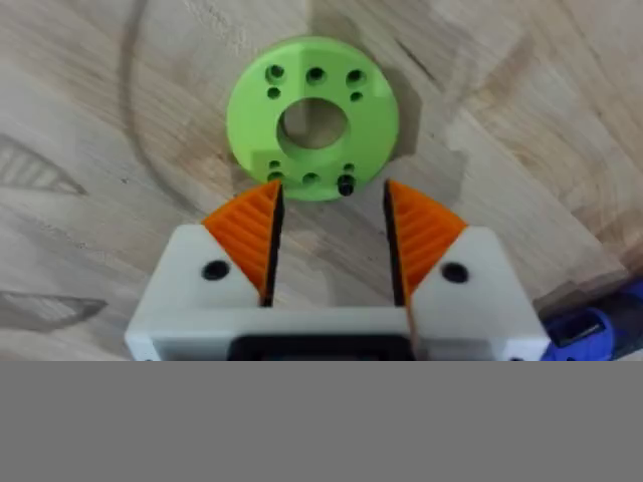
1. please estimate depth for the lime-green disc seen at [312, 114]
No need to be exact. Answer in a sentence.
The lime-green disc seen at [312, 114] sits about 0.20 m away.
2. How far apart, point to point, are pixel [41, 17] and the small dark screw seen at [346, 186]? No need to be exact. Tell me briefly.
Best guess: 0.17 m.
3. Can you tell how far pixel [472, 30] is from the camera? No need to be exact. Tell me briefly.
0.18 m from the camera.
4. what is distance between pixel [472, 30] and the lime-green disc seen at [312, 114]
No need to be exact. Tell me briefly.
~0.09 m
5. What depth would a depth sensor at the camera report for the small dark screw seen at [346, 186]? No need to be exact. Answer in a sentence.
It's roughly 0.20 m from the lens.
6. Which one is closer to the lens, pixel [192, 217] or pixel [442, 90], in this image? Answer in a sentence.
Pixel [442, 90] is nearer the lens.
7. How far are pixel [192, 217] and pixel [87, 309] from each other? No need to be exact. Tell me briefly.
Just about 0.13 m.
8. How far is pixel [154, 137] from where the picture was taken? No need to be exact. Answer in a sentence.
I'd say 0.21 m.
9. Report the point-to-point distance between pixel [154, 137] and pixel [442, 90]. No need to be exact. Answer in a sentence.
I get 0.16 m.
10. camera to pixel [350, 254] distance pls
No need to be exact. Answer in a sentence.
I'd say 0.26 m.
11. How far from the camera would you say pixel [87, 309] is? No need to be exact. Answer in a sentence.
It's about 0.28 m away.
